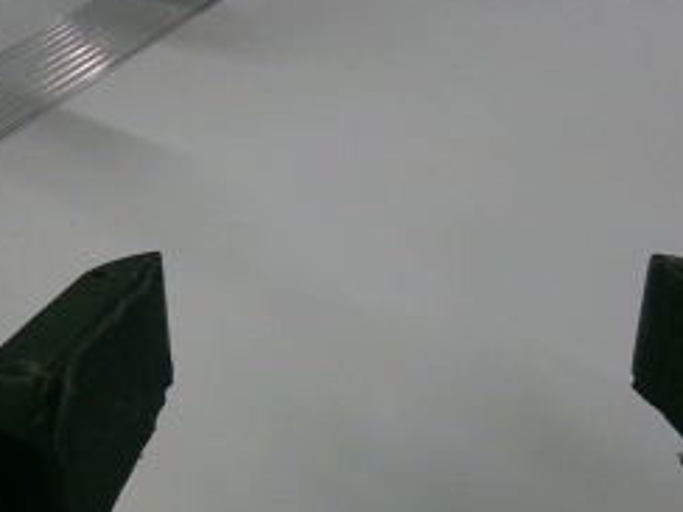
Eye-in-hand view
Input: Checking: how far is the spot at (300, 471) from my camera right now? Reply in plain English.
Output: It's roughly 179 millimeters from the lens.
Input: Checking: how far is the spot at (314, 32) from my camera right now? Reply in plain English.
Output: It's roughly 354 millimeters from the lens.
Input: Checking: how far is the spot at (144, 398) from my camera right now? Reply in plain English.
Output: It's roughly 84 millimeters from the lens.
